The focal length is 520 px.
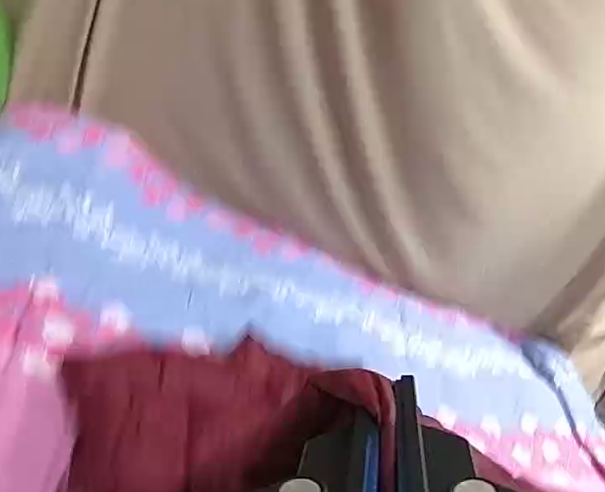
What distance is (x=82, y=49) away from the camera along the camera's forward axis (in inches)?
25.65

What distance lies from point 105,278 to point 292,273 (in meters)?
0.340

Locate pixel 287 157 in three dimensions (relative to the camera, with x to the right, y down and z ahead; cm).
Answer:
(-2.4, -13.3, 77.6)

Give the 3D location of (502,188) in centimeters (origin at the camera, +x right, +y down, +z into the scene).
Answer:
(34.1, -10.2, 84.2)

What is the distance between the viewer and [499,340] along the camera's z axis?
105.2 cm

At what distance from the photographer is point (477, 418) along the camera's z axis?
812 millimetres

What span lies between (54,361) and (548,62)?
2.667 feet

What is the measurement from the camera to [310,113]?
74.3cm

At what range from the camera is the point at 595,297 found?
97.4 centimetres

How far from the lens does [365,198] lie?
2.712 ft

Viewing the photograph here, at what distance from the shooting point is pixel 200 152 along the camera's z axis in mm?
756

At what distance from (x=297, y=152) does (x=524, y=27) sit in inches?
15.95

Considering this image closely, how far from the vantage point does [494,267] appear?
952mm

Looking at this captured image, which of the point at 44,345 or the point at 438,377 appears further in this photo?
the point at 438,377

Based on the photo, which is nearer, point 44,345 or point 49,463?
point 49,463

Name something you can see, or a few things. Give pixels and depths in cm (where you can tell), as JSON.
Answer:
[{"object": "dark red quilted jacket", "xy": [189, 432]}, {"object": "beige curtain", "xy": [390, 30], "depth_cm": 68.1}]

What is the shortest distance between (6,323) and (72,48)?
391 mm

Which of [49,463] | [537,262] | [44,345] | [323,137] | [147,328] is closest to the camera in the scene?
[49,463]
